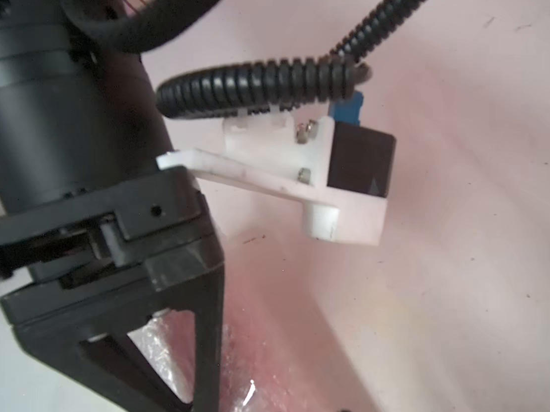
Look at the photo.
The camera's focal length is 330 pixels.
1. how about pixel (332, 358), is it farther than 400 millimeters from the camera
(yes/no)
No
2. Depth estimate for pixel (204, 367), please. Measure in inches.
5 inches from the camera.
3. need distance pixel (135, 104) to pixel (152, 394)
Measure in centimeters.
Approximately 10 centimeters.
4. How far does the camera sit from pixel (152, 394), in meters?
The depth is 0.13 meters.
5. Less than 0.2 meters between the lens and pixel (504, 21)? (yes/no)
No
